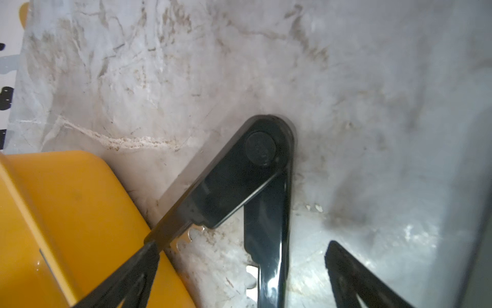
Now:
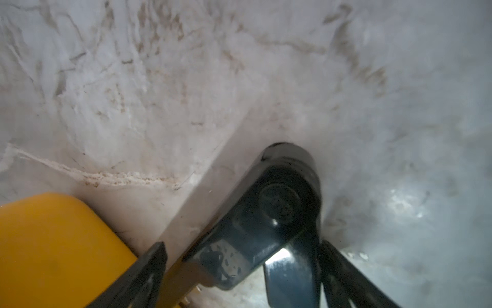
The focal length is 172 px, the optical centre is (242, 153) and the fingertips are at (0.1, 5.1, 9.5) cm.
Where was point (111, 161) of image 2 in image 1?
[130, 128]
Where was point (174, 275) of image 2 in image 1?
[167, 221]
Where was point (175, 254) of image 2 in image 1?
[169, 207]
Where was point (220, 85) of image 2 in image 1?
[214, 65]
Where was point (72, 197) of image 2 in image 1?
[98, 157]
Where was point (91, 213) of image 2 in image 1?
[110, 170]
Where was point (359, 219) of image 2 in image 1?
[314, 173]
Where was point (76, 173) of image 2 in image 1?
[104, 139]
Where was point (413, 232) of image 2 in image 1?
[356, 184]
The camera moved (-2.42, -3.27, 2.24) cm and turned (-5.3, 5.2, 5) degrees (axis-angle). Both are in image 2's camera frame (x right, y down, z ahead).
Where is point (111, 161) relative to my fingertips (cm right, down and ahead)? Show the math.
In image 1: (130, 128)
Lens distortion: small
Without the rotation = (130, 128) rotated by (5.3, -5.2, -5) degrees = (102, 121)
Shift in y = 121 - 161 = -40 px
Pixels from centre = 121 - 153 = -32 px
Depth = (focal length * move down - pixels from centre * move ahead) / shift = (172 * (-3.27) - (-32) * 2.24) / (-40) = (-562.44 - (-71.68)) / (-40) = -490.76 / (-40) = 12.3 cm
Right of the camera = (x - centre x) * depth / focal length = (111 - 242) * 12.3 / 172 = -9.4 cm
Down from the camera = (y - centre y) * depth / focal length = (161 - 153) * 12.3 / 172 = 0.6 cm
Offset = (right, down, depth) - fingertips = (-9.4, 0.6, 12.3) - (0.1, 5.1, 9.5) = (-9.5, -4.5, 2.8) cm
Between the fingers? no
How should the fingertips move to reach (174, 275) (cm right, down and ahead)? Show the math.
In image 1: (167, 221)
Lens distortion: small
Without the rotation = (167, 221) rotated by (5.3, -5.2, -5) degrees = (156, 213)
Shift in y = 213 - 275 = -62 px
Pixels from centre = 213 - 153 = 60 px
Depth = (focal length * move down - pixels from centre * move ahead) / shift = (172 * (-3.27) - 60 * 2.24) / (-62) = (-562.44 - 134.4) / (-62) = -696.84 / (-62) = 11.2 cm
Right of the camera: about -4.4 cm
Down from the camera: about 7.4 cm
Offset = (right, down, depth) - fingertips = (-4.4, 7.4, 11.2) - (0.1, 5.1, 9.5) = (-4.5, 2.3, 1.7) cm
Between the fingers? no
